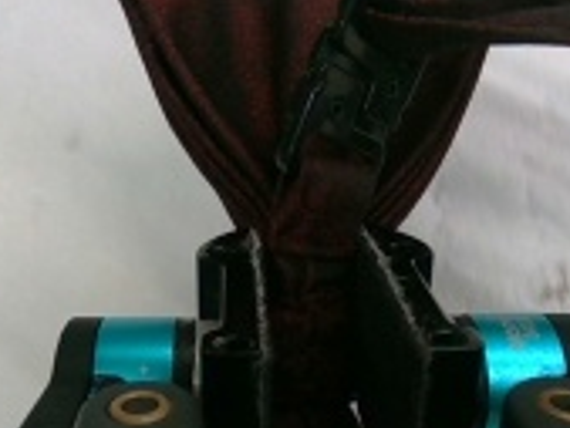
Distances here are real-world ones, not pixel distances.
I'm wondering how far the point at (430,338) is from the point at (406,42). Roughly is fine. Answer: 41 mm
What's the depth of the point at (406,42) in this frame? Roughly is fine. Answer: 98 mm
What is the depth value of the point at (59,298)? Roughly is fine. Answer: 156 mm
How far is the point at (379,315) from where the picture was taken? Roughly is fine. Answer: 92 mm
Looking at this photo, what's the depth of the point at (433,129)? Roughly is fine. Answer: 115 mm
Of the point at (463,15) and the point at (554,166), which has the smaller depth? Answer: the point at (463,15)
